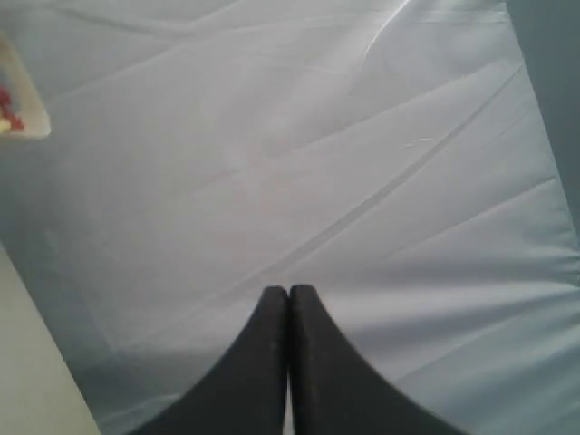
viewer distance to pixel [451, 104] (m) = 0.85
line length pixel [390, 226] to pixel [522, 214] (m) = 0.27
pixel [258, 103] distance to camera (m) = 0.79
